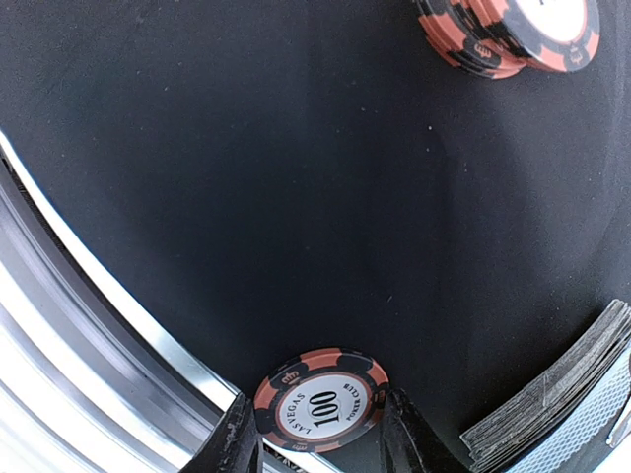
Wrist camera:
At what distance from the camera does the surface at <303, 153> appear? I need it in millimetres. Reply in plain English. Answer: About 71 mm.
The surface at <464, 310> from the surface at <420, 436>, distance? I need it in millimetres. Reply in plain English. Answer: Around 42 mm.
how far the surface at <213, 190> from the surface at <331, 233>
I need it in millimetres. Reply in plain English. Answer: 28 mm
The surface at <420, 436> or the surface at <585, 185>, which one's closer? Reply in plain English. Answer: Looks like the surface at <420, 436>.
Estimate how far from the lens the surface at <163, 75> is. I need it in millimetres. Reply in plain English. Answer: The surface at <163, 75> sits about 61 mm away.
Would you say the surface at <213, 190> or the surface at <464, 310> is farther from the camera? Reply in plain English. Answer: I'd go with the surface at <464, 310>.
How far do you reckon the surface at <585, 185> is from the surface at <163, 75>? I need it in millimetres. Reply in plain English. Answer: Around 128 mm, point to point.
